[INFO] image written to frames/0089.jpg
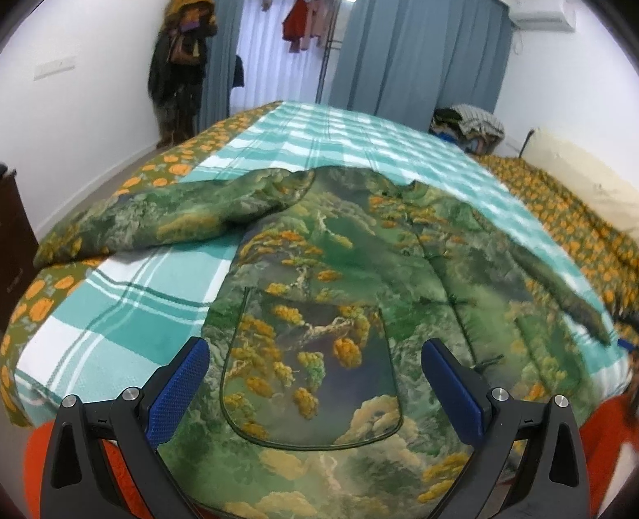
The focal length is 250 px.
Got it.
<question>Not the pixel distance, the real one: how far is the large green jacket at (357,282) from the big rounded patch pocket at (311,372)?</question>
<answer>Looks like 0.118 m.</answer>
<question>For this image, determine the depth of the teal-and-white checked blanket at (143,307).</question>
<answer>About 0.210 m from the camera.</answer>
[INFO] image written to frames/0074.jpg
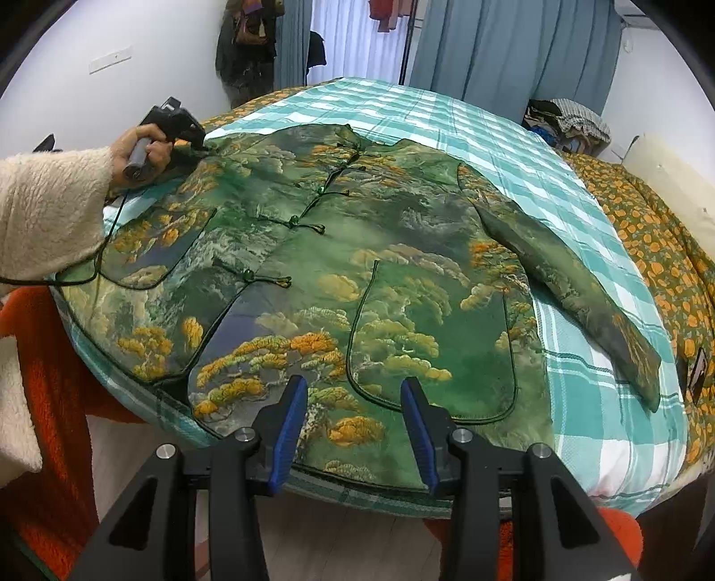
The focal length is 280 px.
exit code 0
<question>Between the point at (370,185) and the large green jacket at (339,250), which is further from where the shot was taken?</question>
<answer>It's the point at (370,185).</answer>
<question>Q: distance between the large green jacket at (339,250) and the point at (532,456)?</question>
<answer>approx 0.228 m</answer>
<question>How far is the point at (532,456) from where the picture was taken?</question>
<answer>Estimated at 0.062 m.</answer>
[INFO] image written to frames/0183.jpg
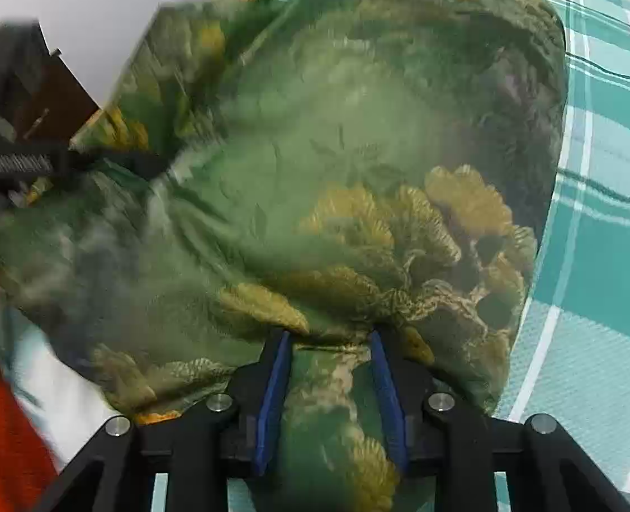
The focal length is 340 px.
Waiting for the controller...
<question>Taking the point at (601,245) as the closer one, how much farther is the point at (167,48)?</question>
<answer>It's 0.036 m deeper.</answer>
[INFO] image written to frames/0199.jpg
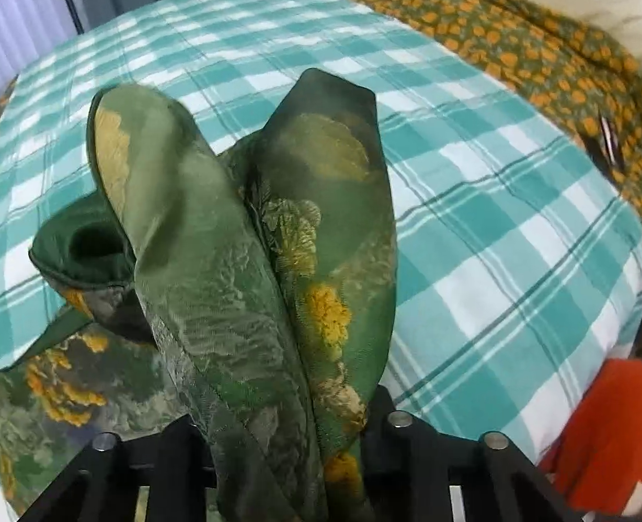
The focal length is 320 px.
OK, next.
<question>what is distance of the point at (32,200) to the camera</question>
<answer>Looks like 0.391 m.</answer>
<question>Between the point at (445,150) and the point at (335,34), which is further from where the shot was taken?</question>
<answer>I think the point at (335,34).</answer>
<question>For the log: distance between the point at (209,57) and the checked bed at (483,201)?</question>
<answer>About 0.648 m, straight-line.</answer>
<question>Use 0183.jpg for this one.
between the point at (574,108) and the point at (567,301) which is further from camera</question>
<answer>The point at (574,108), it's more distant.</answer>
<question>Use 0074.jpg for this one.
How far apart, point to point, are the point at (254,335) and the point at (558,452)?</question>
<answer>It's about 0.276 m.</answer>
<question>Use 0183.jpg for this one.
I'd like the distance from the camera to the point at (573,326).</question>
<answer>The depth is 0.123 m.</answer>
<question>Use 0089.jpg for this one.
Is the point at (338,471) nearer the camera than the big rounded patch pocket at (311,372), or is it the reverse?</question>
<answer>The point at (338,471) is closest.</answer>
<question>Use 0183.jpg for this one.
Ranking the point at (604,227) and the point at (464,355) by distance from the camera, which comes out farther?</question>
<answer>That would be the point at (604,227).</answer>
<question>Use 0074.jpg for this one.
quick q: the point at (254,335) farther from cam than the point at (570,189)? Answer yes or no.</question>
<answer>no</answer>
